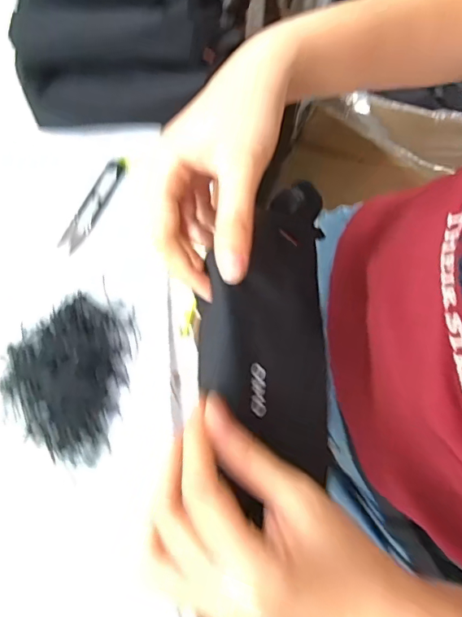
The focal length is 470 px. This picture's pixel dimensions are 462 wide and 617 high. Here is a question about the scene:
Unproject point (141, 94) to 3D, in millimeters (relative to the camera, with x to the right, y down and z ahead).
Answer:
(-76, -181, 367)

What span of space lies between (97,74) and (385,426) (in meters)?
0.349

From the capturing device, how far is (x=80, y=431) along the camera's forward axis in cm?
37.9

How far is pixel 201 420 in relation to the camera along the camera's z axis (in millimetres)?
243

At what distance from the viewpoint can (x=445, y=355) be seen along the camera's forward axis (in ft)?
0.940

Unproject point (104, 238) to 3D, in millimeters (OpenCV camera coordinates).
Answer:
(-112, -63, 398)

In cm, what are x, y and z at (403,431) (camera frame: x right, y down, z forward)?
(10.8, 7.5, 32.4)

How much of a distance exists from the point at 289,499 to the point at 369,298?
162 mm

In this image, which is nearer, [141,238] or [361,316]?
[361,316]

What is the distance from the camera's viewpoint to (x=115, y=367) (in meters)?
0.383

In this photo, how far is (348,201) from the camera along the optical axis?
0.833 meters

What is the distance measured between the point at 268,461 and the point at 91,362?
19.1 cm

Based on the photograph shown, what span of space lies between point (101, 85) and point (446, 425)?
351 mm

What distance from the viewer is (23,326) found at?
1.282ft

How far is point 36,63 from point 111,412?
0.298 metres

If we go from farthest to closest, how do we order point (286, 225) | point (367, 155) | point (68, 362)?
point (367, 155), point (68, 362), point (286, 225)

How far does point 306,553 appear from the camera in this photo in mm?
223

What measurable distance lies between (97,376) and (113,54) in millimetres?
266

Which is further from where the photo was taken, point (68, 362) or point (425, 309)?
point (68, 362)

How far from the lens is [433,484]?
321 millimetres

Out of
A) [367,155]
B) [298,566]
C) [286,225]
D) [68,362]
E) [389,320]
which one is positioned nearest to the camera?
[298,566]

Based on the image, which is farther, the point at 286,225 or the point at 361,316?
the point at 361,316

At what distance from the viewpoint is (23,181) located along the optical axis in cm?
40.9
